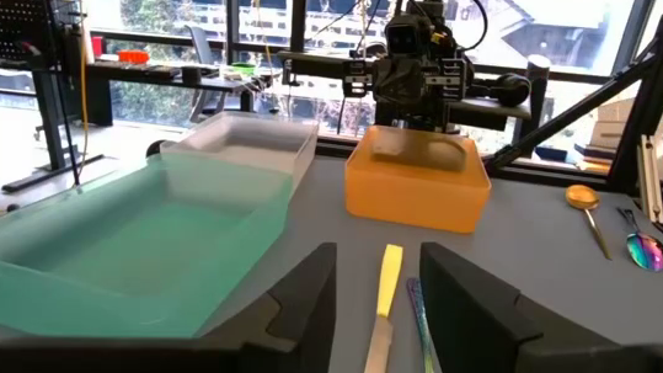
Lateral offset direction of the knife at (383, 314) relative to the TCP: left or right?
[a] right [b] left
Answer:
a
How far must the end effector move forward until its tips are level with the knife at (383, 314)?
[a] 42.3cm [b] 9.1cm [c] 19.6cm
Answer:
c
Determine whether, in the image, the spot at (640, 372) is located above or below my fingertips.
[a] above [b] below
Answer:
b
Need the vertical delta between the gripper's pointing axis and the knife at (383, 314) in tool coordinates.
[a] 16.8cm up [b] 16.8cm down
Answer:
b
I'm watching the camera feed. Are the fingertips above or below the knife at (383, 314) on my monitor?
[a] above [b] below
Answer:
a
